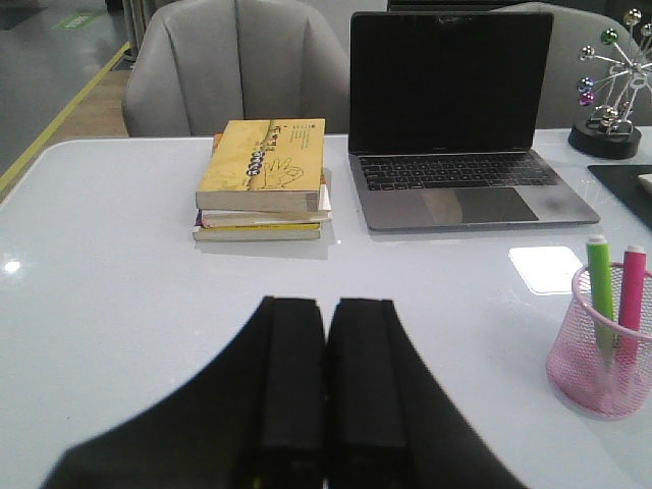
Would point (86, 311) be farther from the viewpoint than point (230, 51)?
No
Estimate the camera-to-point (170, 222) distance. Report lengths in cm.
63.9
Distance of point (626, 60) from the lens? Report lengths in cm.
79.2
